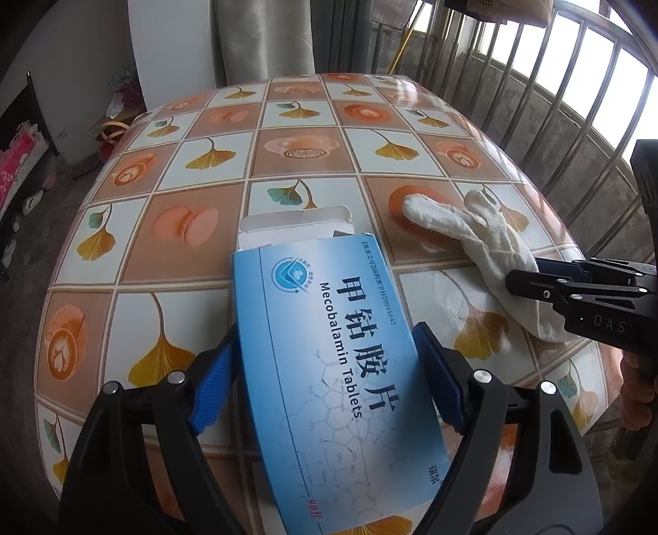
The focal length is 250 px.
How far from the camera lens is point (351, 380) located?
0.083 metres

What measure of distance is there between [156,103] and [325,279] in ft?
3.437

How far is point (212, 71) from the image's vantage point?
624 mm

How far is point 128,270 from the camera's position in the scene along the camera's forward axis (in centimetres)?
14.8

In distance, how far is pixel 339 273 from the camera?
10.3 cm

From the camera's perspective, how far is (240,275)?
0.102m

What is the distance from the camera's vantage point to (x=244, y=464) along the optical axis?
9.3cm

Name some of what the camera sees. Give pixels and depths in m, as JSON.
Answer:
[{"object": "glove", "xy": [489, 251], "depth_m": 0.153}, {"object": "box", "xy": [329, 362], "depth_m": 0.086}]

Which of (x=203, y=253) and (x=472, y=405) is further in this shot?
(x=203, y=253)

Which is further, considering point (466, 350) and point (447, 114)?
point (447, 114)

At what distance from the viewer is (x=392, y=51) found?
112.9 centimetres

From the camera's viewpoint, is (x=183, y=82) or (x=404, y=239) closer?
(x=404, y=239)

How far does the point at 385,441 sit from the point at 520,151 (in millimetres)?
1259

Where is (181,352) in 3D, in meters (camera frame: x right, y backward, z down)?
(-0.088, -0.124, 0.053)

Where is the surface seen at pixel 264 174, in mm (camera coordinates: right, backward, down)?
(-61, -216, -80)

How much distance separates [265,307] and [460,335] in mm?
124

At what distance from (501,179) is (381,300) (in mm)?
265

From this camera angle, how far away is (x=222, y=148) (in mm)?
241
